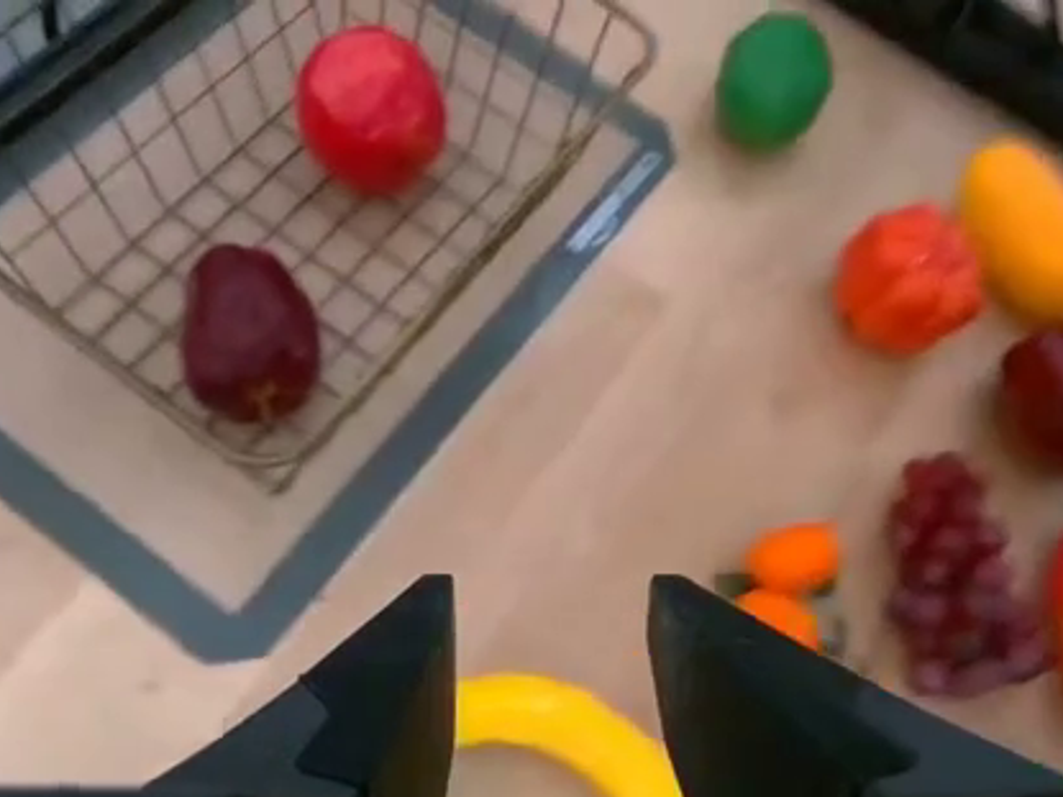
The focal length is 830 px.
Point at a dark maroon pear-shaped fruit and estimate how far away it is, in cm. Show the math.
Location: (249, 344)
Edge pixels: (251, 249), (251, 421)
Span in the image = 421 - 249 = 172 px
Real span ≈ 8.2 cm
Distance from the camera = focal length · real span / span in the image = 830 · 8.2 / 172 = 39.6 cm
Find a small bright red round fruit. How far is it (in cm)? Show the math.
Location: (370, 88)
Edge pixels: (298, 110), (444, 110)
Span in the image = 444 - 298 = 146 px
Real span ≈ 7.5 cm
Distance from the camera = focal length · real span / span in the image = 830 · 7.5 / 146 = 42.6 cm
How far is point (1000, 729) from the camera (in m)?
0.42
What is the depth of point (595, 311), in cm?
47.2
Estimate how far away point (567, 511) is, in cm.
42.9
